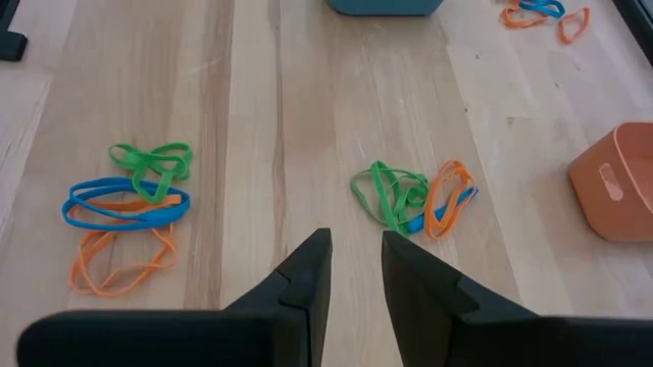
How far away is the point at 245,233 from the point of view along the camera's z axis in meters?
0.246

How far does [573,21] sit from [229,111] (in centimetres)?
47.3

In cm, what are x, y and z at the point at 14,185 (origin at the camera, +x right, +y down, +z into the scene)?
(-21.9, 0.0, 22.9)

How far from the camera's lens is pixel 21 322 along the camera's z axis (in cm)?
19.8

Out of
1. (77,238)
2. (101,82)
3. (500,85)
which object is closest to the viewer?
(77,238)

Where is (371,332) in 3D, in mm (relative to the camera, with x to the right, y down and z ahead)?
(31, 105, 234)

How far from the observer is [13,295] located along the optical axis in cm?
20.3

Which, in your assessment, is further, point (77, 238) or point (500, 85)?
point (500, 85)

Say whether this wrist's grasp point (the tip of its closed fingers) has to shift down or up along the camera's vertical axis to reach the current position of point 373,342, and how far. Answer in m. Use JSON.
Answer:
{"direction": "down", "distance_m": 0.092}

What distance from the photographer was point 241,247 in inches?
9.49

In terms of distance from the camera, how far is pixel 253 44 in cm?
32.1

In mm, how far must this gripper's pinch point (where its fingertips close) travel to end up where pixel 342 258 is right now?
148

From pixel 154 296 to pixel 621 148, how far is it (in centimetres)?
42.9

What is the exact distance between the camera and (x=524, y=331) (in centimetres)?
4.2

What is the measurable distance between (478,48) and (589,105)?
0.472 feet

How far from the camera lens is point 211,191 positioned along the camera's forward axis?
0.254 meters

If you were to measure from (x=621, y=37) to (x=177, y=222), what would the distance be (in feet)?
1.964

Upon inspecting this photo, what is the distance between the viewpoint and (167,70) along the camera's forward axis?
29.1 cm

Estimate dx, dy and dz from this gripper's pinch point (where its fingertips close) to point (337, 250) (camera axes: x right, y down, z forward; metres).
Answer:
(-0.003, 0.032, 0.145)

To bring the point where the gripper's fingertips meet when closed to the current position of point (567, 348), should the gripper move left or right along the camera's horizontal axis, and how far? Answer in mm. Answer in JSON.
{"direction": "right", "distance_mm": 16}

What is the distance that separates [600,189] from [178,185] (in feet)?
1.169

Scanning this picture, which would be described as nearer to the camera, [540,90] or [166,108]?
[166,108]

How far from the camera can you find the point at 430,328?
6.9 cm

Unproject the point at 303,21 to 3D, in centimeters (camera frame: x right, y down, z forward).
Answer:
(-2.5, -17.1, 34.6)

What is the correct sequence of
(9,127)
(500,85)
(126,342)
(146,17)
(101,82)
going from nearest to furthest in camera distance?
(126,342), (9,127), (101,82), (146,17), (500,85)

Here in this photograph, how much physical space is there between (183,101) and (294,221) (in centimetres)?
14.2
